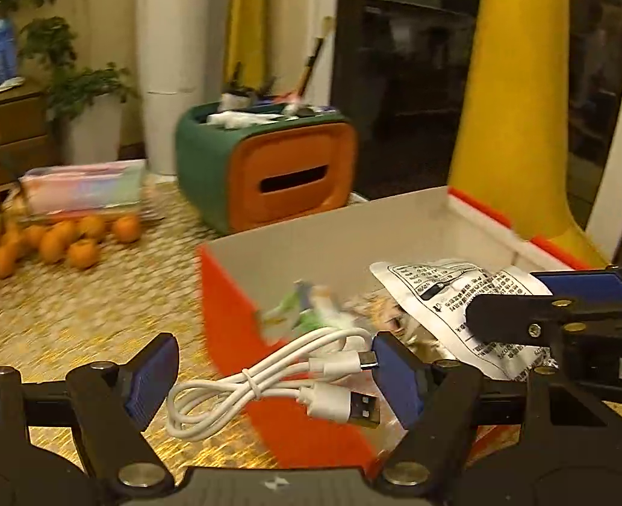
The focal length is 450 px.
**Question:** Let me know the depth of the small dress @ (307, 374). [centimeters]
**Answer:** I'd need a view that shows the small dress, and this one doesn't.

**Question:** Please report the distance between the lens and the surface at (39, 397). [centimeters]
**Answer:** Measured from the camera, the surface at (39, 397) is 8.2 cm away.

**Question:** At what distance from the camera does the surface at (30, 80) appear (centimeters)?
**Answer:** Relative to the camera, the surface at (30, 80) sits at a depth of 139.6 cm.

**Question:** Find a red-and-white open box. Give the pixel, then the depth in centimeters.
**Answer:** (232, 308), 29.4 cm

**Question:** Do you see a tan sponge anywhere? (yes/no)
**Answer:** no

